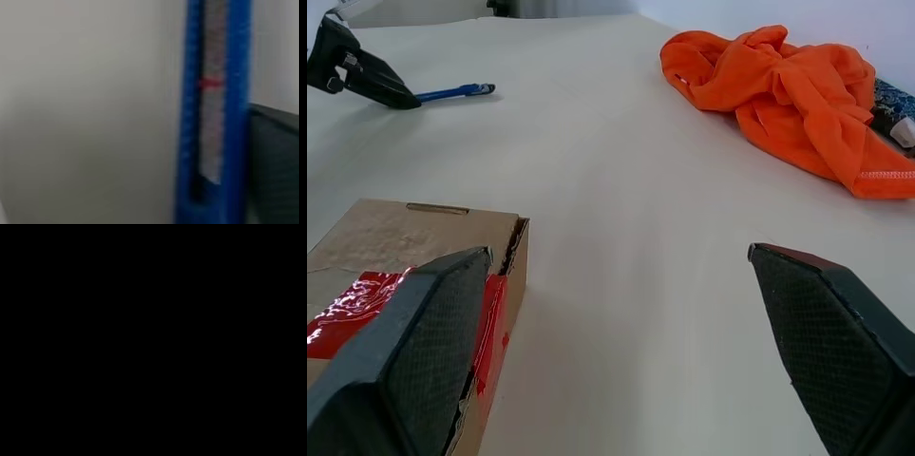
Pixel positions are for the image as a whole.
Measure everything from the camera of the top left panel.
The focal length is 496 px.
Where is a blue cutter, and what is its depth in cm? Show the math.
Position in the image: (217, 28)
Endpoints: (185, 25), (250, 28)
Apparent size = √((250 - 185)² + (28 - 25)²) = 65 px
Actual size ≈ 1.3 cm
Depth = focal length × actual size / apparent size = 496 × 1.3 / 65 = 9.9 cm
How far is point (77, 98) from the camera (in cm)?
10.7
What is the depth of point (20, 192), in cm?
10.5
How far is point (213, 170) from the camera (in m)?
0.092
